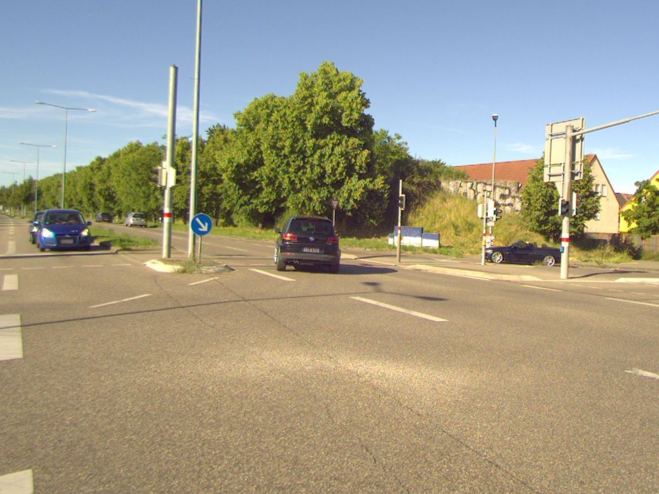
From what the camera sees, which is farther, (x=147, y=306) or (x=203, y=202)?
(x=203, y=202)

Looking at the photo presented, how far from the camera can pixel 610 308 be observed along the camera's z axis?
35.9ft

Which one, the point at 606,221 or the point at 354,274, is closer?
the point at 354,274

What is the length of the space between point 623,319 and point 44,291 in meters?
10.8

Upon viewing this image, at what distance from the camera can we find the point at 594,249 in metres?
35.3

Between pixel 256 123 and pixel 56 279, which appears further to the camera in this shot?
pixel 256 123

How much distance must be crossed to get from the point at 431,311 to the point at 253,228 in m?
40.7

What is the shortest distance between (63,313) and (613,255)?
35559mm

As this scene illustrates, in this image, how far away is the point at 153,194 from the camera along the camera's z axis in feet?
249

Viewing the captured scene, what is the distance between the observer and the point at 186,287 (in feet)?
37.6

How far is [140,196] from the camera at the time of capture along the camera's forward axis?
83985 millimetres

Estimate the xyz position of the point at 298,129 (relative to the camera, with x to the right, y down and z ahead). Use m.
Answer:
(-2.15, -8.22, 39.51)

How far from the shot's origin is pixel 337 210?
4399 centimetres

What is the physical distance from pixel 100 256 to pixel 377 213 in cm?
2336

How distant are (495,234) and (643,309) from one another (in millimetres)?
26289

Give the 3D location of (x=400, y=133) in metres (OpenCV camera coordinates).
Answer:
(6.75, -10.39, 50.64)

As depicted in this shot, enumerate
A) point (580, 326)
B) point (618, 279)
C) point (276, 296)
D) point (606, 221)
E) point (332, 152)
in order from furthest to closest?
point (606, 221) → point (332, 152) → point (618, 279) → point (276, 296) → point (580, 326)

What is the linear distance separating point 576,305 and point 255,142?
38.6 metres

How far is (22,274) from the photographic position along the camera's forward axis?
13.5 meters

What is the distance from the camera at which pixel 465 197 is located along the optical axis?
40809 millimetres

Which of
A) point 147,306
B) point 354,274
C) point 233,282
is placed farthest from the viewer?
point 354,274

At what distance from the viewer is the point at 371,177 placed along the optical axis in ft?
127

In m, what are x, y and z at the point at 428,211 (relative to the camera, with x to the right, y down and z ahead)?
(7.51, -2.60, 40.41)
